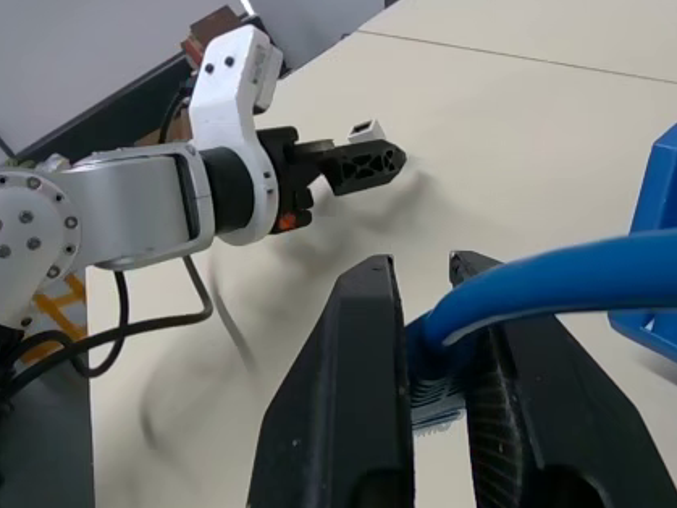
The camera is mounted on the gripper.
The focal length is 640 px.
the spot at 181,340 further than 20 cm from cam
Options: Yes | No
Yes
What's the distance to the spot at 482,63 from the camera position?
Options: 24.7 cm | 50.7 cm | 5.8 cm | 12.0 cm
50.7 cm
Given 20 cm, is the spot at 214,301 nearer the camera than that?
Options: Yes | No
No
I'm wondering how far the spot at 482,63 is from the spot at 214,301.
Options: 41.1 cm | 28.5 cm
28.5 cm
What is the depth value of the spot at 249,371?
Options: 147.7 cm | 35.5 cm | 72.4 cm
35.5 cm
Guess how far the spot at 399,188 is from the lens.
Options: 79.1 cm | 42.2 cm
42.2 cm
